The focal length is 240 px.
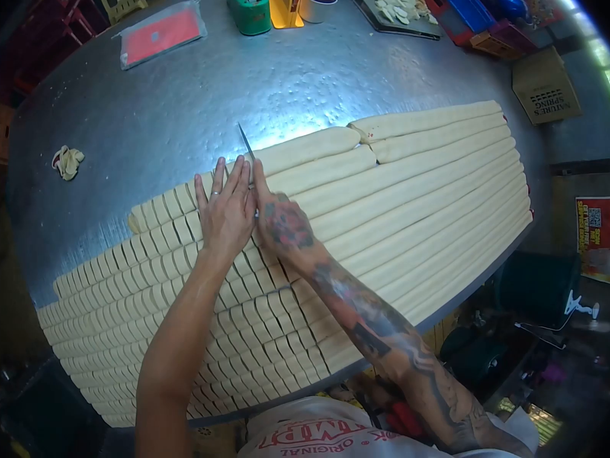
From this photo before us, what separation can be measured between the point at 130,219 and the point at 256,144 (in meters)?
0.303

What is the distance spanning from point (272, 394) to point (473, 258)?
0.666 meters

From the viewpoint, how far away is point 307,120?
0.470 metres

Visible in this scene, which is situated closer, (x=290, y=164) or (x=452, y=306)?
(x=290, y=164)

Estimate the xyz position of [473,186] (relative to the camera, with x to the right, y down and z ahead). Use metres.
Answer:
(0.496, -0.125, 0.550)

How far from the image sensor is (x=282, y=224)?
1.154ft

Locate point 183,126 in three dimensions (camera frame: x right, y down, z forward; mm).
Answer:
(-255, -219, 414)

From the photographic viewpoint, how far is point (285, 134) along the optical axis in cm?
46.1

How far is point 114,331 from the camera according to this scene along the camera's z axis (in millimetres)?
359

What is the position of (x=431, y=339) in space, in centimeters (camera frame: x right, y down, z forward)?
(94.8, 81.3, 142.1)

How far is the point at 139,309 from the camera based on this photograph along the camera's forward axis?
0.375 metres

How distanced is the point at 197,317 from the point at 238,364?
21.2 cm

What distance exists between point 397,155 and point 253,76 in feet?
1.225

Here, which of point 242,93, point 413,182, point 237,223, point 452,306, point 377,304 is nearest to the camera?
point 377,304

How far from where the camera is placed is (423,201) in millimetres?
513

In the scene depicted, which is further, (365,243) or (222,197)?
(365,243)

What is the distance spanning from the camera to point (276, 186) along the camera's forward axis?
44.2 centimetres

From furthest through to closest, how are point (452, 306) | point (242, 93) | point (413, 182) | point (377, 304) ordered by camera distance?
point (452, 306) → point (413, 182) → point (242, 93) → point (377, 304)

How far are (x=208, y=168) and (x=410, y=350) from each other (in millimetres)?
476

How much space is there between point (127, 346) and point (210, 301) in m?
0.301

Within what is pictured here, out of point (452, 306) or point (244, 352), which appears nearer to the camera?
point (244, 352)

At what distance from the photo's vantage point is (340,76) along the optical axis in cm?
48.0

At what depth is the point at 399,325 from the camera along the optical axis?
29.2cm
